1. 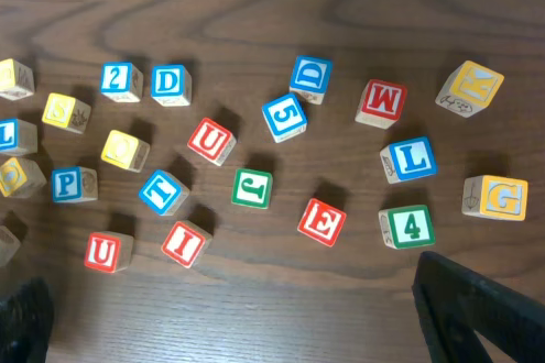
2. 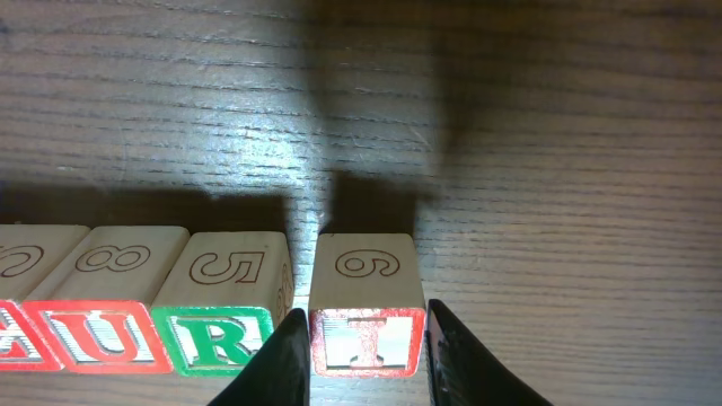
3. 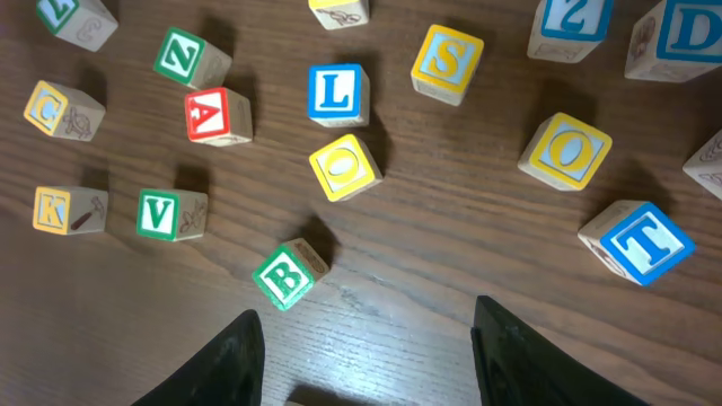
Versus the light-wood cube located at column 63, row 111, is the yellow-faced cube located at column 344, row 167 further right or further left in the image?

Right

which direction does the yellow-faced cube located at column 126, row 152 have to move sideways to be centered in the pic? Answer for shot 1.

Right

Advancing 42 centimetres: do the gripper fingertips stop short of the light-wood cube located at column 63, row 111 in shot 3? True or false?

False

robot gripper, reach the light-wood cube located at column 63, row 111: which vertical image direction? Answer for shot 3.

Up

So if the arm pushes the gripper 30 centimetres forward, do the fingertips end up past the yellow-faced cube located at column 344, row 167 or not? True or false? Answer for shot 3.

True

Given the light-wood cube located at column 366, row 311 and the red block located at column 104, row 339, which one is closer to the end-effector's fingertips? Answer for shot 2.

The light-wood cube

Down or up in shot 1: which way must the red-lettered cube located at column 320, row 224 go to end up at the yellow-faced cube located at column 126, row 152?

Up

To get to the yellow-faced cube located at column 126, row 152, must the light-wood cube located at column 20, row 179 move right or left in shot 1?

Right

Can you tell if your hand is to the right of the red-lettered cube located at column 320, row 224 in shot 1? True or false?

False

